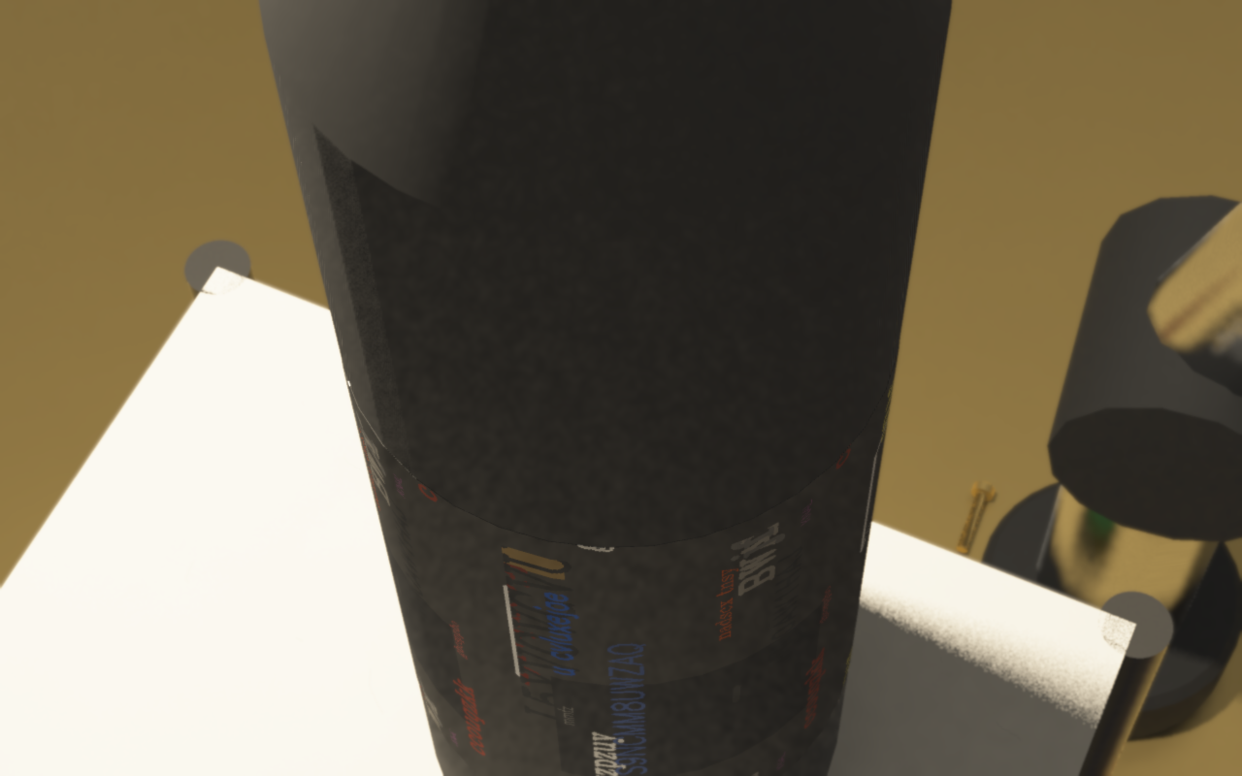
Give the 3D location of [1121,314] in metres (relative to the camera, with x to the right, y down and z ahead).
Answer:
(0.166, -0.024, 0.743)

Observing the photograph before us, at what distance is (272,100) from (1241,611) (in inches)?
20.18

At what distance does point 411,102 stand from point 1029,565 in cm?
68.5

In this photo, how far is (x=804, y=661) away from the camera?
390 millimetres

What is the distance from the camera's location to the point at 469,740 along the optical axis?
417 mm

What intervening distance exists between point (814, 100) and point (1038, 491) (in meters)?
0.691

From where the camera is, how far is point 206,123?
42.59 inches

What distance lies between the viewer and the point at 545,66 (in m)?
0.250

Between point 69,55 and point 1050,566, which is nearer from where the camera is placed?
point 1050,566

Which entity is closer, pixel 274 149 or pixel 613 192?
pixel 613 192

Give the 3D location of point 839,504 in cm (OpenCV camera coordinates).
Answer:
(3.4, 1.8, 34.9)

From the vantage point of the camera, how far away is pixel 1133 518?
77.1cm

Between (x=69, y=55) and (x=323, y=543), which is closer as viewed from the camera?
(x=323, y=543)

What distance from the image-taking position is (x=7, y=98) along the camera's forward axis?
3.584 feet

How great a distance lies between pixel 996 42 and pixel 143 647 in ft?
2.328

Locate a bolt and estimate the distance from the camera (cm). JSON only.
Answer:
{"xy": [981, 497], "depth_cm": 95.7}

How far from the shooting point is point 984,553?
3.006ft

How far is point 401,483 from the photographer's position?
0.341m
